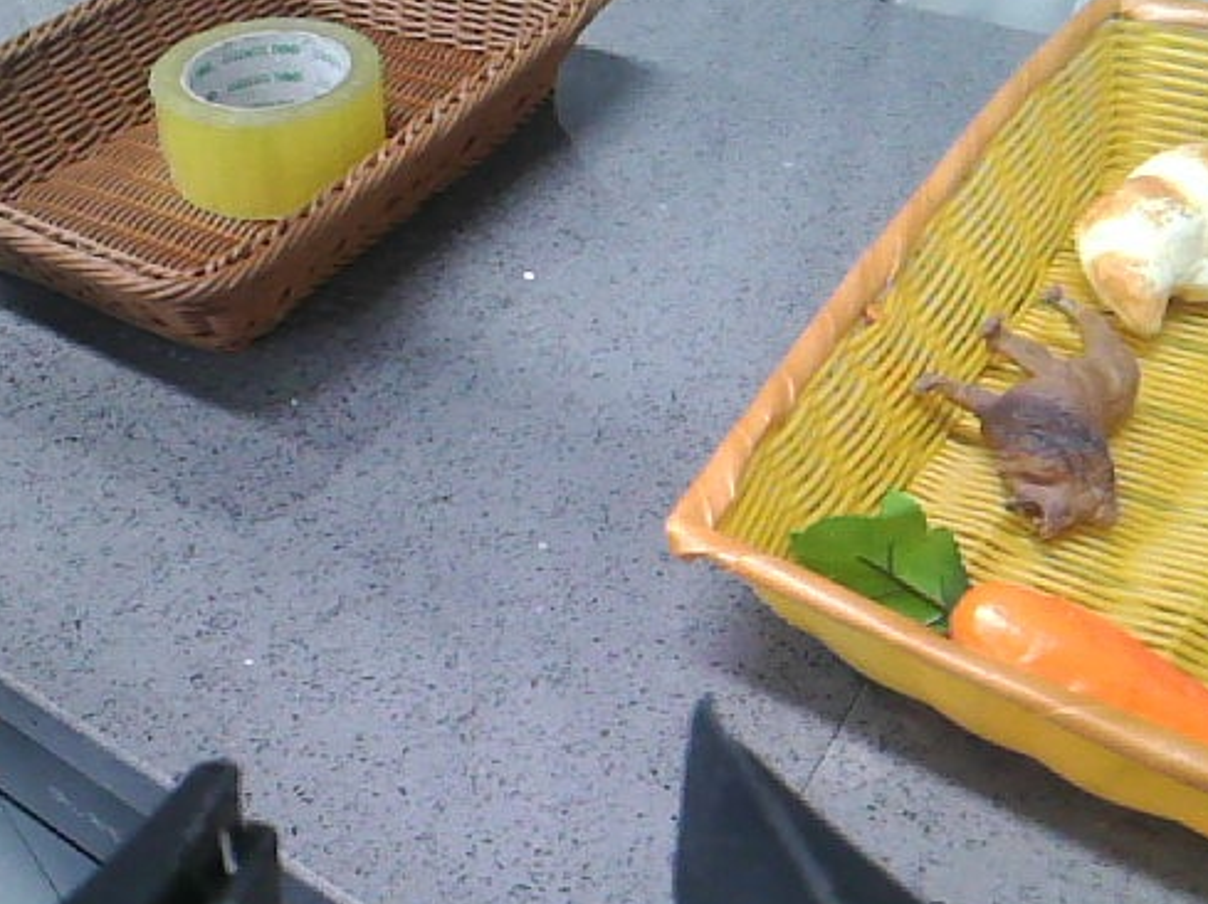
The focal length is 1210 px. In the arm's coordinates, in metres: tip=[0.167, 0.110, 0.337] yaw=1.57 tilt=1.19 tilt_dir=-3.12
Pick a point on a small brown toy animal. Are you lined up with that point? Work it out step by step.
Small brown toy animal: pixel (1043, 413)
Spot straight below the gripper: below the image
Gap right in the image ~ 0.188 m
Gap up in the image ~ 0.262 m
Image right, in the arm's axes = (cos(yaw), sin(yaw)) = (cos(1.57), sin(1.57)) = (0.001, 1.000)
Image up, in the arm's axes = (-sin(yaw), cos(yaw)) = (-1.000, 0.001)
Move = gap right * image right + gap up * image up = 0.188 * (0.001, 1.000) + 0.262 * (-1.000, 0.001) = (-0.262, 0.188) m
New position = tip + move = (0.167, 0.110) + (-0.262, 0.188) = (-0.095, 0.298) m
Length of the move = sqrt((-0.262)**2 + 0.188**2) = 0.322 m
Lined up (within 0.02 m)? 0.322 >= 0.02, so no
